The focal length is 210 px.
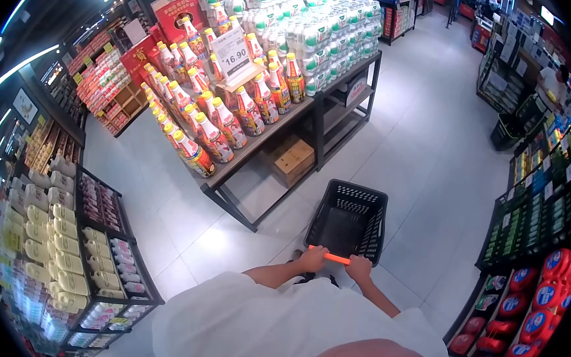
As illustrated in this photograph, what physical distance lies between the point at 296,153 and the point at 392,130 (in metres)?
1.056

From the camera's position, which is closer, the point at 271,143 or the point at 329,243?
the point at 329,243

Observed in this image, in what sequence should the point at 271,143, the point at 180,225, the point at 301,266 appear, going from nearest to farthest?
1. the point at 301,266
2. the point at 271,143
3. the point at 180,225

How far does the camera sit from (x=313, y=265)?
63.8cm

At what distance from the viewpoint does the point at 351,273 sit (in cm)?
64.5

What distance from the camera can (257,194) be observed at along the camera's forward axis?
1.773 meters

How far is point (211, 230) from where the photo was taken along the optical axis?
171.9 cm

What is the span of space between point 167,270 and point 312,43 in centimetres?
210.4

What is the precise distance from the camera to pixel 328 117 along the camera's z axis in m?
1.465

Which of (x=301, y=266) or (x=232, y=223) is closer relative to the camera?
(x=301, y=266)

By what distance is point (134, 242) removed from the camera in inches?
68.80

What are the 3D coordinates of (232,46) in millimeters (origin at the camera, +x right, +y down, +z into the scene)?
(-209, -514, 660)

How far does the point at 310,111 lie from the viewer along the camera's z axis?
1284 mm

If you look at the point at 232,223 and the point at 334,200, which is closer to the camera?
the point at 334,200

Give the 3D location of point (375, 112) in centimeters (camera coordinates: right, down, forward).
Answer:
(95.3, -68.8, 193.2)

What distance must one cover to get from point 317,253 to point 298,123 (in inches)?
38.64

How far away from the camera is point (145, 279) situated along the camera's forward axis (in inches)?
58.76

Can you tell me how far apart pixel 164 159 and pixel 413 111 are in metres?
2.931

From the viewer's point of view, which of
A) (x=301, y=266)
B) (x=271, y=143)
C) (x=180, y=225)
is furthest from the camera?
(x=180, y=225)

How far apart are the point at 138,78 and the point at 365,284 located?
2.127 meters

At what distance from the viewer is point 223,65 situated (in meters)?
0.695

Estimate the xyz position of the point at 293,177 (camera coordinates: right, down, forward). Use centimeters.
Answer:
(6.1, -0.6, 158.5)

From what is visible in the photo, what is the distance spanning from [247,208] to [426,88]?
2536 mm
